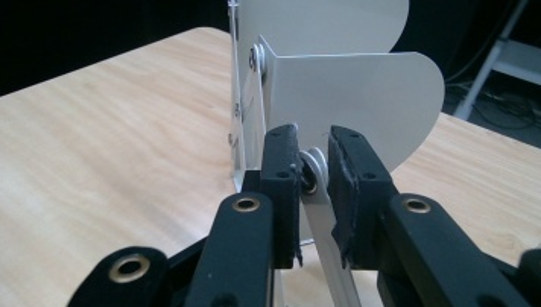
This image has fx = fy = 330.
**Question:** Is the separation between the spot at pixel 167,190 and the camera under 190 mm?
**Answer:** no

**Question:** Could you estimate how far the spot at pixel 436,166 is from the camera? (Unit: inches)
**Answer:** approximately 12.6 in

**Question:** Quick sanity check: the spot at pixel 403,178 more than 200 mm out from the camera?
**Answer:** yes

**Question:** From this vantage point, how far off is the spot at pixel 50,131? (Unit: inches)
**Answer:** approximately 12.5 in

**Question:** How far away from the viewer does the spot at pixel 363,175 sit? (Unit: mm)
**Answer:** approximately 79 mm

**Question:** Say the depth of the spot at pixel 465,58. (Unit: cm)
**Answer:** approximately 152.3 cm

